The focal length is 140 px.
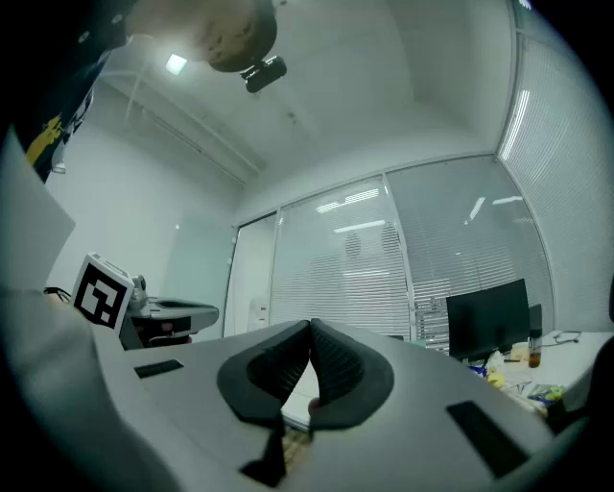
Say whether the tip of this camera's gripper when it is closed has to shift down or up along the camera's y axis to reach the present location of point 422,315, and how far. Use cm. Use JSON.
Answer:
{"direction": "down", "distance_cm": 41.1}

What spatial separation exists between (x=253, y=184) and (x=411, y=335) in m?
3.128

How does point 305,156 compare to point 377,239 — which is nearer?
point 377,239

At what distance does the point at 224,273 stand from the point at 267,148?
7.746 feet

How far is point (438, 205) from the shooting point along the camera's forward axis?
92.7 centimetres

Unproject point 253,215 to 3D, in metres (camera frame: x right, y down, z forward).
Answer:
(-0.884, -0.497, 2.214)

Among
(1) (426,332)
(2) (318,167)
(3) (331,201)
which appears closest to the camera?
(1) (426,332)

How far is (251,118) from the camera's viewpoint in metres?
1.869

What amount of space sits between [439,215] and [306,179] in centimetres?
155.2

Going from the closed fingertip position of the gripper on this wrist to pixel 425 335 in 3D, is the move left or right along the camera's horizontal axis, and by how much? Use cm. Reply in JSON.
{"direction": "right", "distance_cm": 77.7}

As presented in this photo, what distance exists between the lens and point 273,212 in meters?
1.997

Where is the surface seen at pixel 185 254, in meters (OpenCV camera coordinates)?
(-1.781, 0.105, 1.730)

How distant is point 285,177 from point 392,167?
151.5cm

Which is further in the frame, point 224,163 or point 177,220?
point 224,163

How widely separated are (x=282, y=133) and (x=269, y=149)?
411 millimetres

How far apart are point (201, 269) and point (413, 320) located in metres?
2.565

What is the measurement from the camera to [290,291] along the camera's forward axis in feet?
4.690

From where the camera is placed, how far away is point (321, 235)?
1458 mm

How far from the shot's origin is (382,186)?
126.9 centimetres

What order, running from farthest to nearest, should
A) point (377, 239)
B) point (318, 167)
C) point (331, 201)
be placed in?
point (318, 167)
point (331, 201)
point (377, 239)

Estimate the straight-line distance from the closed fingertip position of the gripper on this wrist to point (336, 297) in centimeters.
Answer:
115.4

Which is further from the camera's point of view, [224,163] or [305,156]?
[224,163]

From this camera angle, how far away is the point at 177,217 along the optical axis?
5.531 feet

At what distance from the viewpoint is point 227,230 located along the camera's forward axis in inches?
94.01

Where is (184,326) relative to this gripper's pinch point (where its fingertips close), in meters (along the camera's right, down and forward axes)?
(-0.166, 0.057, 0.044)

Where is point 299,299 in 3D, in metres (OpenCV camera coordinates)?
(-0.089, 0.502, 1.344)

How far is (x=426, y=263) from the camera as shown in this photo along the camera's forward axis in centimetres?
87.9
